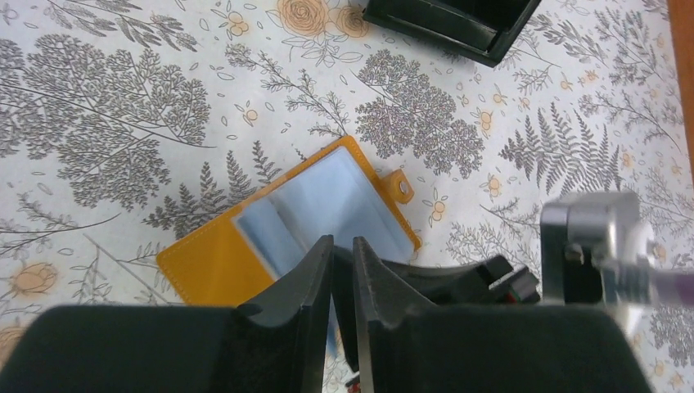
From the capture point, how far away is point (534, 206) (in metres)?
0.324

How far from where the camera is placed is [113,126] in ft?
0.722

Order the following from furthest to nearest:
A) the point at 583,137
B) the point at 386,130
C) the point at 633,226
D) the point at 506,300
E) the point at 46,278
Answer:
the point at 583,137 > the point at 386,130 > the point at 46,278 > the point at 506,300 > the point at 633,226

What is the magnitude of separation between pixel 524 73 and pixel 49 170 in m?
0.384

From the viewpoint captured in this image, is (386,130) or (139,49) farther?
(386,130)

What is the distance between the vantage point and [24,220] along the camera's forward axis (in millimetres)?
201

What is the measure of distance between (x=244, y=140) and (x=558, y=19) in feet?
1.119

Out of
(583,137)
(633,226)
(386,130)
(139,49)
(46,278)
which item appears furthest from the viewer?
(583,137)

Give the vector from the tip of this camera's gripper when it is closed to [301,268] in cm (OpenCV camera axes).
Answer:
(-1.2, 0.2, -4.3)

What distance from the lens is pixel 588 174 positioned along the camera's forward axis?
34.9cm

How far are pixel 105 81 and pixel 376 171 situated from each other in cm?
19.2

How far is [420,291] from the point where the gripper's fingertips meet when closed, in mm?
44

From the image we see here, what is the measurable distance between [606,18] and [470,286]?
1.313 ft

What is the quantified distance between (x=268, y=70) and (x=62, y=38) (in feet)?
0.412

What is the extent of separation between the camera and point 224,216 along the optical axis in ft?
0.760

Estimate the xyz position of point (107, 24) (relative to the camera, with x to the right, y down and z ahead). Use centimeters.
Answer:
(-15.6, -11.3, 22.4)

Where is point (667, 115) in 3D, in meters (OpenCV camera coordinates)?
(0.364, -0.096, 0.399)

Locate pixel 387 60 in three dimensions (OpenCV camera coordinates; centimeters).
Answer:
(3.1, -11.4, 28.8)

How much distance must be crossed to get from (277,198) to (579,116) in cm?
31.5

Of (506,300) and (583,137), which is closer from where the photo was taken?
(506,300)

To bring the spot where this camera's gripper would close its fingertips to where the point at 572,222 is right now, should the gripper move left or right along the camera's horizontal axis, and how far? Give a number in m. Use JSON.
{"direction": "right", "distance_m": 0.075}

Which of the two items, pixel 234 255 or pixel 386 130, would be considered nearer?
pixel 234 255

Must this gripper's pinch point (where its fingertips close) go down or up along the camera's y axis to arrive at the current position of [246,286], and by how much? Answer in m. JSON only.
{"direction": "down", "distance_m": 0.038}

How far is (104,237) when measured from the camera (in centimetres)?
21.3

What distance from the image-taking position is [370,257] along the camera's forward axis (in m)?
0.117

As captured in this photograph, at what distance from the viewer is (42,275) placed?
7.95 inches

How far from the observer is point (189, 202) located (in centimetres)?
23.0
